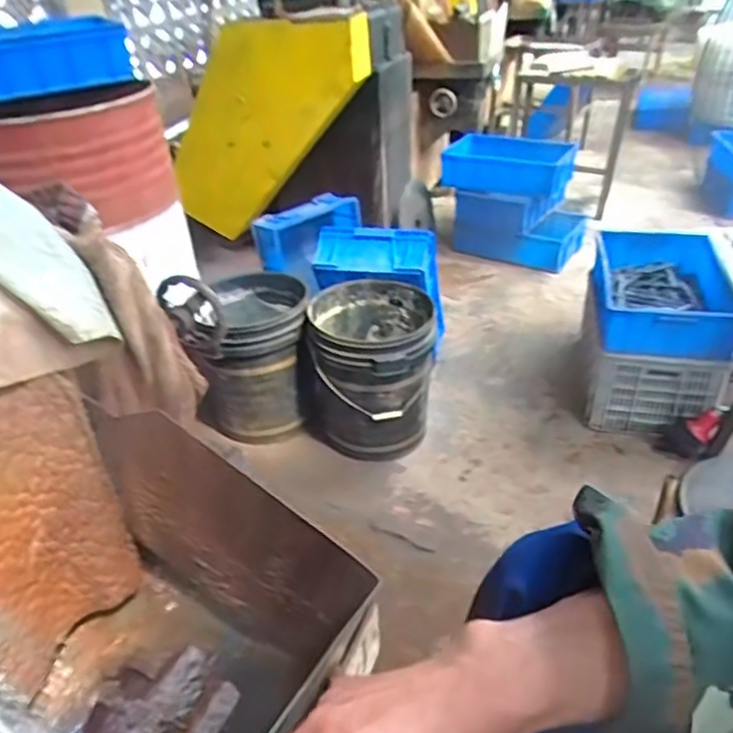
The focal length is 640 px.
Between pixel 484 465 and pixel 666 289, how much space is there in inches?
33.36

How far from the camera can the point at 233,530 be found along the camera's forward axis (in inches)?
22.22

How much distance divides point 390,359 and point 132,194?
2.914 feet

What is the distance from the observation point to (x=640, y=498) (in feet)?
5.863

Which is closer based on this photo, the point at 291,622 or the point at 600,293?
the point at 291,622

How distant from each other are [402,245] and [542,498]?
85.2 centimetres

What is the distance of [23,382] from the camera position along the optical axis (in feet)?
1.749

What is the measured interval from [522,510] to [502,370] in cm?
66.4

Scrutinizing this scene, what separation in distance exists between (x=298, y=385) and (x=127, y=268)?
50.22 inches

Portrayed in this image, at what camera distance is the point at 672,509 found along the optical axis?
5.066 feet

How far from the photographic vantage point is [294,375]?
1.892 m

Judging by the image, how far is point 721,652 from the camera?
0.304 meters

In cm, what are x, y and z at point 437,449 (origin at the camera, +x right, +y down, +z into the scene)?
(22.3, 26.1, 201.4)

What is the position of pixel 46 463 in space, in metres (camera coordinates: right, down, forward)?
(-0.283, 0.086, 0.567)

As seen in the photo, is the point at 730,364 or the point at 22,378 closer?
the point at 22,378

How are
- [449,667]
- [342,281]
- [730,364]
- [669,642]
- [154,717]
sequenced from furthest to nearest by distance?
[342,281] > [730,364] > [154,717] > [449,667] > [669,642]

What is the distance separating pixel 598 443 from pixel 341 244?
100.7cm

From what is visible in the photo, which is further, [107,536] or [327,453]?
[327,453]

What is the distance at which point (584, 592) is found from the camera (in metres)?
0.363

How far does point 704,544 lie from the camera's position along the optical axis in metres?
0.341

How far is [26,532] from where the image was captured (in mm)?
561

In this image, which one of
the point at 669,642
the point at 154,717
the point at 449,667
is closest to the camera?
the point at 669,642

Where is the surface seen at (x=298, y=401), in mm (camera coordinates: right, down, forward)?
(-205, 106, 1934)
